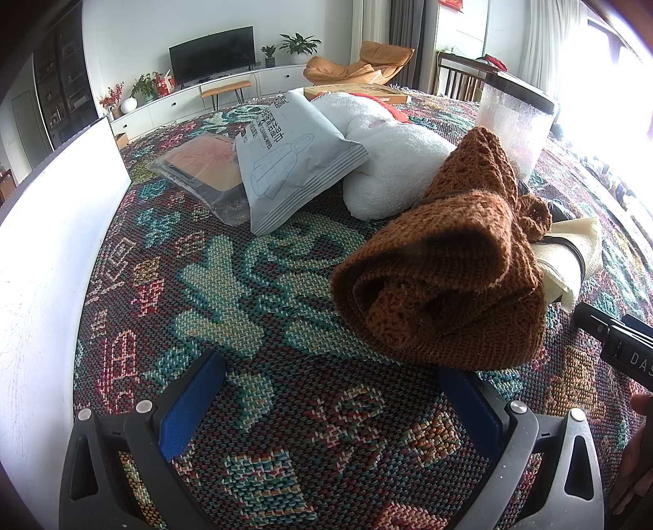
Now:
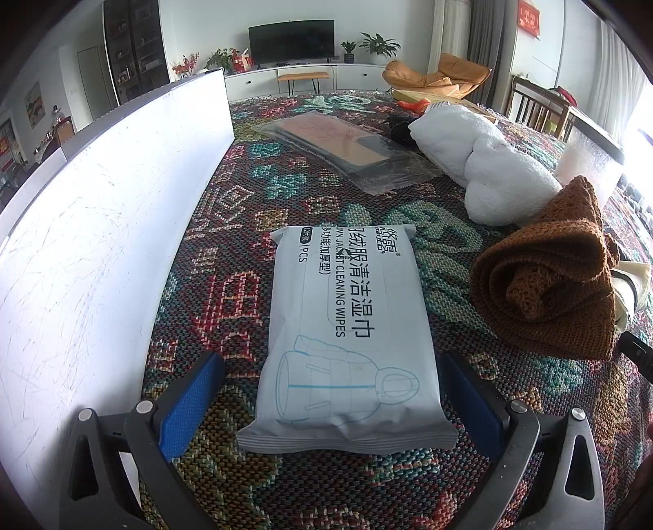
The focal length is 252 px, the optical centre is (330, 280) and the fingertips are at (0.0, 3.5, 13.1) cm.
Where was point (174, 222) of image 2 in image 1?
[73, 291]
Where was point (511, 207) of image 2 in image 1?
[394, 191]
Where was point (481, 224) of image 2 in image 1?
[367, 220]
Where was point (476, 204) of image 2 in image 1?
[353, 198]
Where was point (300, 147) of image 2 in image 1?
[177, 182]
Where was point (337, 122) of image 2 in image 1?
[221, 141]
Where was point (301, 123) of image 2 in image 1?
[186, 152]
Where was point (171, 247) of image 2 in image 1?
[74, 316]
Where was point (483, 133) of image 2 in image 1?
[356, 114]
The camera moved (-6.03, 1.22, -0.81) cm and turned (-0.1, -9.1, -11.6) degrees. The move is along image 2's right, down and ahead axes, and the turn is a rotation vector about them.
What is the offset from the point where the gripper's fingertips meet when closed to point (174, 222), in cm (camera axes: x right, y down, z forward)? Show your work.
Same point in image 1: (73, 291)
Lens distortion: too large to triangulate
Depth ≈ 14.7 cm
Right of the camera ≈ -10.8 cm
Down from the camera ≈ -4.0 cm
Offset = (right, down, depth) − fingertips = (-10.8, -4.0, 14.7) − (0.0, 3.5, 13.1) = (-10.8, -7.5, 1.6) cm
Is that point where the fingertips would close? no
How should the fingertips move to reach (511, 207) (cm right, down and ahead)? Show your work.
Same point in image 1: (394, 191)
Lens distortion: too large to triangulate
Depth ≈ 13.8 cm
Right of the camera ≈ 12.8 cm
Down from the camera ≈ -5.1 cm
Offset = (right, down, depth) − fingertips = (12.8, -5.1, 13.8) − (0.0, 3.5, 13.1) = (12.8, -8.6, 0.7) cm
Is that point where the fingertips would close? no
